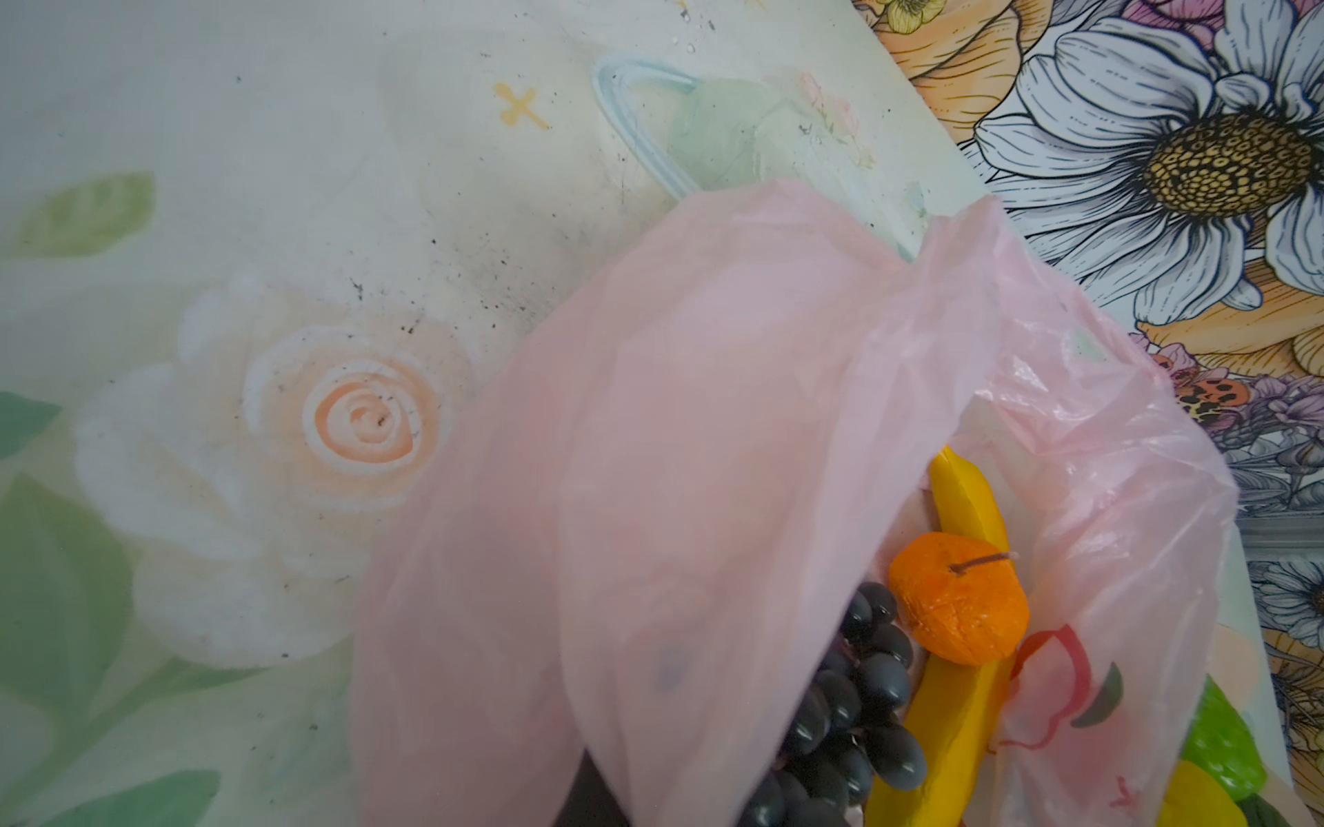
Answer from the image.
**Question:** gripper aperture needed for the orange @ (x=954, y=581)? Answer in metres.
**Answer:** 0.052 m

